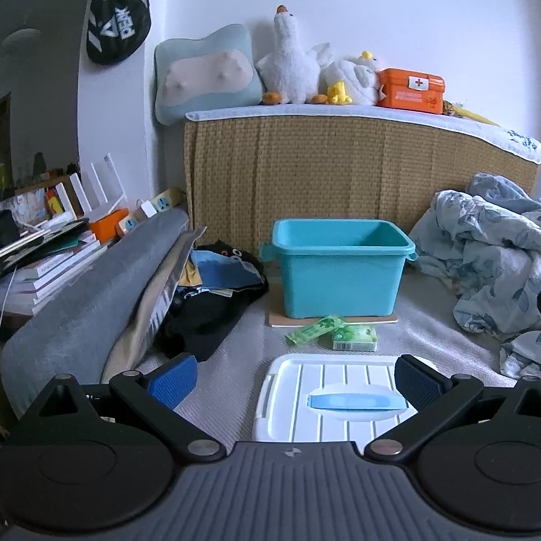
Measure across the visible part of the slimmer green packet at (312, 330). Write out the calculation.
True span ~ 10.6 cm
Edges: (288, 341), (343, 318)
Apparent span = sqrt((343 - 288)**2 + (341 - 318)**2) = 60 px
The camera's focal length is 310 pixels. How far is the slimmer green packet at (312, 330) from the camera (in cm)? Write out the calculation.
Depth = focal length * true span / apparent span = 310 * 10.6 / 60 = 54.8 cm
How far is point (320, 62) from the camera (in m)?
0.742
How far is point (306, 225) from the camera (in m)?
0.660
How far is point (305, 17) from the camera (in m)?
0.700
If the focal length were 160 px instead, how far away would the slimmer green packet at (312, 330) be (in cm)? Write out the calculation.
Depth = focal length * true span / apparent span = 160 * 10.6 / 60 = 28.3 cm
